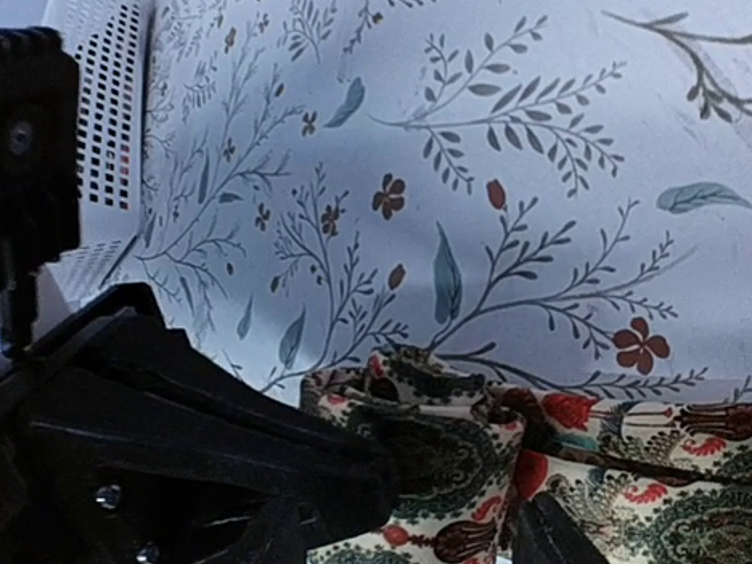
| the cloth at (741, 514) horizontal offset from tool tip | Right: 0.073 meters. |
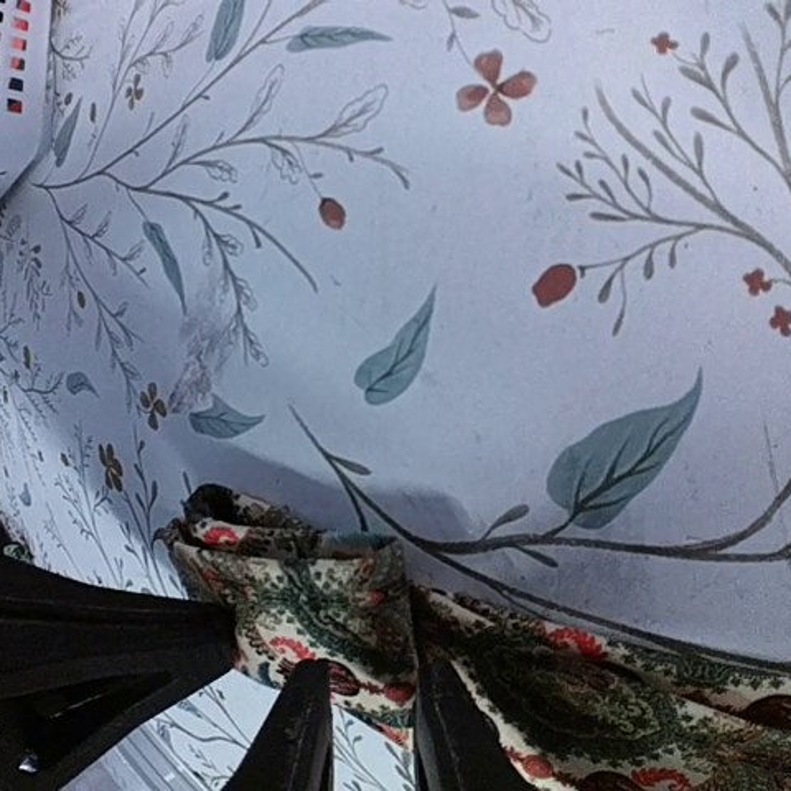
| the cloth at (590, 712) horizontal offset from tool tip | Right: 0.037 meters. |
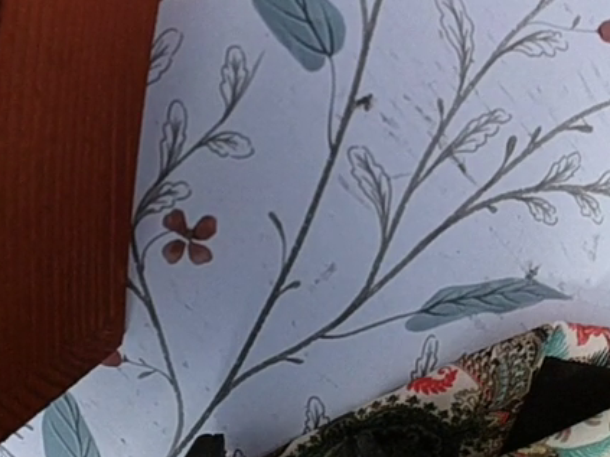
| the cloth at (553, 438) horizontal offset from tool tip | Right: 0.053 meters. |
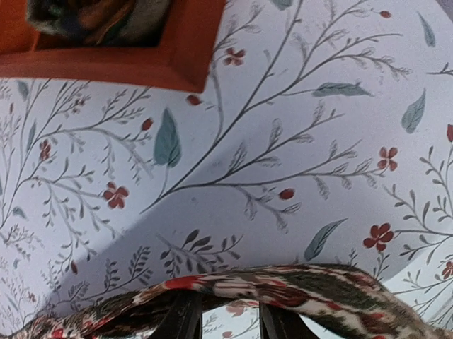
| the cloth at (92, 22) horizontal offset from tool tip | Left: 0.053 meters. |
